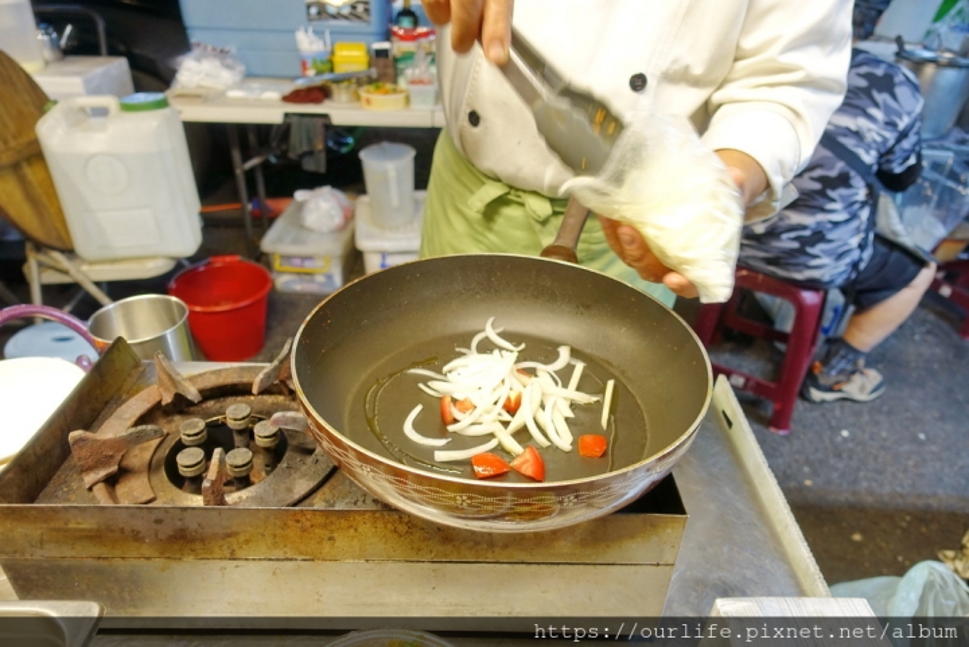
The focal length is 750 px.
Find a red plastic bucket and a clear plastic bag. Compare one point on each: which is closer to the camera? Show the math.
Red plastic bucket: at (225, 306), depth ≈ 149.1 cm
Clear plastic bag: at (672, 199), depth ≈ 69.2 cm
Comparison: 69.2 < 149.1
Closer: clear plastic bag
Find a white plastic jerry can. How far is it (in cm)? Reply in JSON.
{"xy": [123, 176], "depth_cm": 139.8}
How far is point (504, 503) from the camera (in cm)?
57.5
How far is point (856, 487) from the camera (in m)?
1.400
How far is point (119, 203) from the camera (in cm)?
142.2
